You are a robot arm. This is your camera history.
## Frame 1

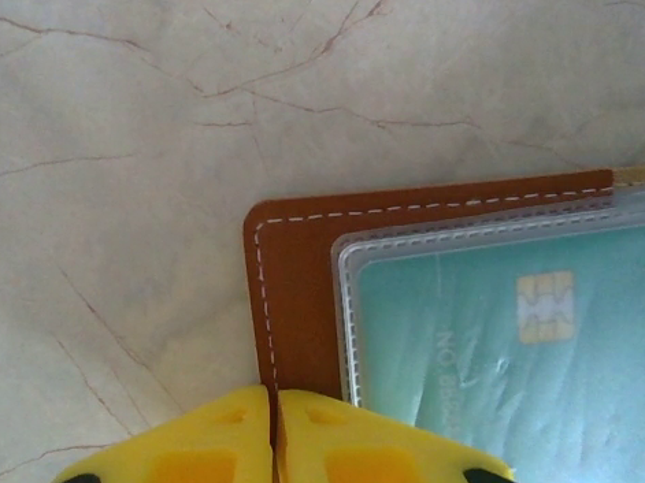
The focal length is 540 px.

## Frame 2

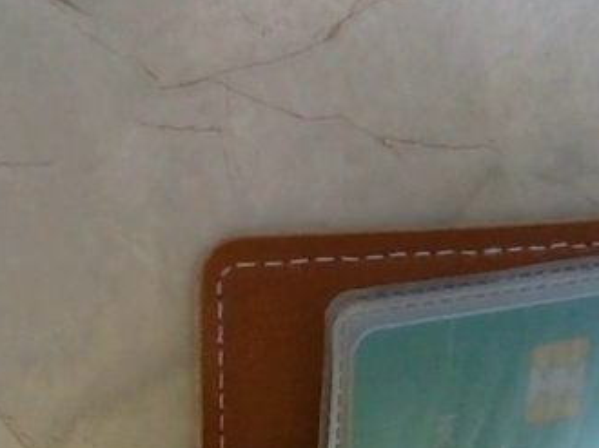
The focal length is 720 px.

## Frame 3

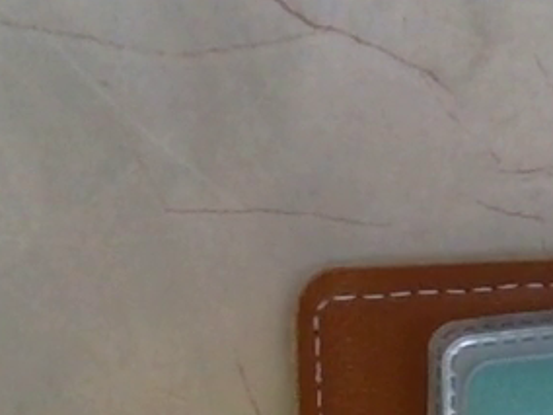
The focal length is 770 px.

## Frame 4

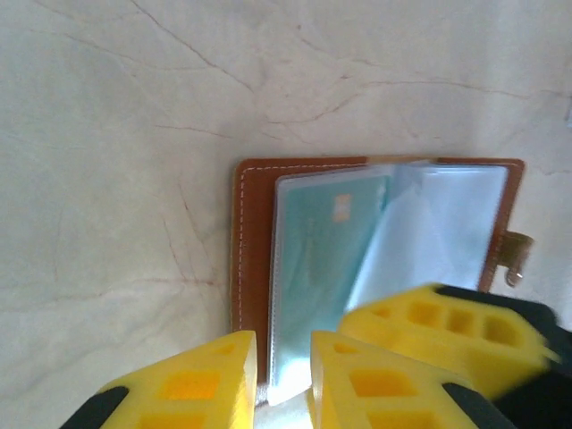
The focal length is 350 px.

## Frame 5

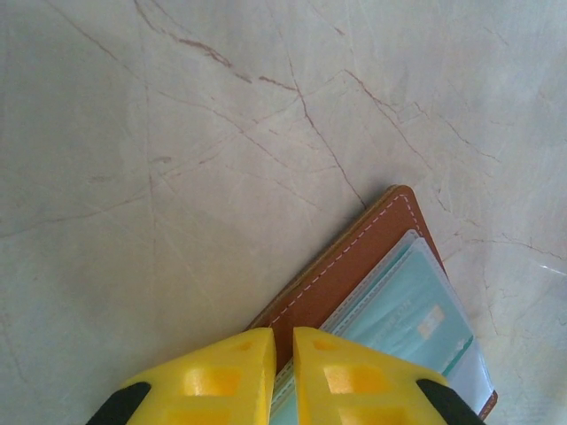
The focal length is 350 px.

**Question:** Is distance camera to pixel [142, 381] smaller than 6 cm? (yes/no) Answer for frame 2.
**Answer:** no

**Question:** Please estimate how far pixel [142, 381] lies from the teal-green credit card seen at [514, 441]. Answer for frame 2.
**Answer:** roughly 4.9 cm

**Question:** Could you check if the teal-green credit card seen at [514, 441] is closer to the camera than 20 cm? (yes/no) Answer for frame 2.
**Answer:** yes

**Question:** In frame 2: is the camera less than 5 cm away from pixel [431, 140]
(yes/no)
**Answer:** no

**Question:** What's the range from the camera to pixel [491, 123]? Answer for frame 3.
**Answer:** roughly 8.4 cm

